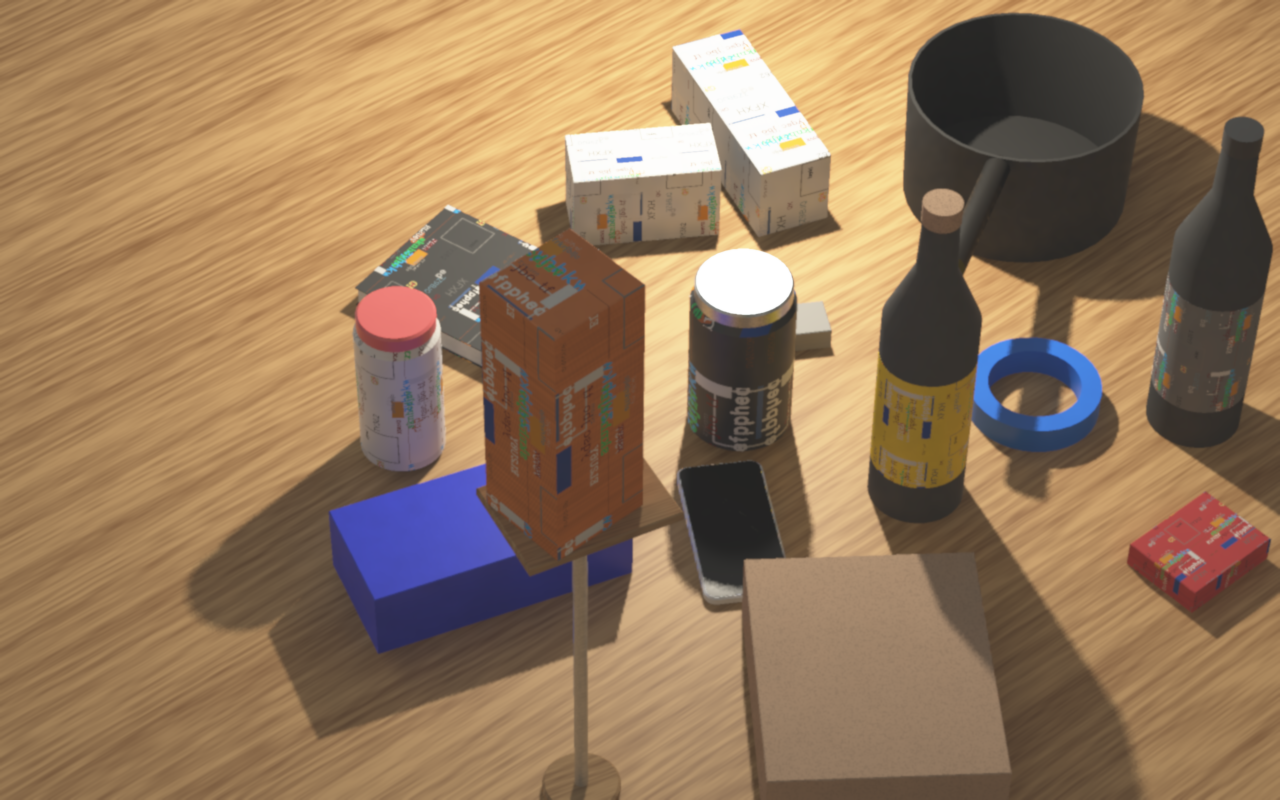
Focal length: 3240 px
Estimate depth: the bottle at (x=926, y=376). In feet, please.
8.0 feet
Distance, the spot at pixel (x=191, y=483) to the box at (x=643, y=184)? In feet, please.
1.5 feet
Distance of the phone at (x=728, y=524) relative to the bottle at (x=926, y=376)? In feet, please.
0.7 feet
Need to know the nearer one: the spot at pixel (x=191, y=483) or the spot at pixel (x=341, y=18).
the spot at pixel (x=191, y=483)
In this picture, how far from the camera is the phone at (x=728, y=524)? In feet, please.
8.3 feet
Where along the depth axis is the box at (x=643, y=184), counting from the camera? In feet, please.
8.9 feet
So how far is the spot at pixel (x=742, y=83) from the spot at pixel (x=983, y=210)? In feet, please.
1.0 feet
